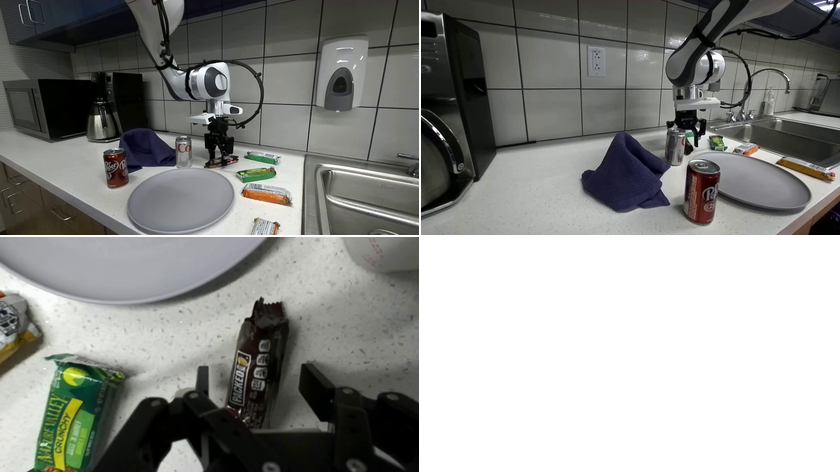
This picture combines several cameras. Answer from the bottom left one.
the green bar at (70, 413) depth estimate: 172 mm
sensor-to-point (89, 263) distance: 158 mm
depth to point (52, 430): 176 mm
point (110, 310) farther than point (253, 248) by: 31 mm
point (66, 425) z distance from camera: 174 mm
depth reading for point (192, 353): 174 mm
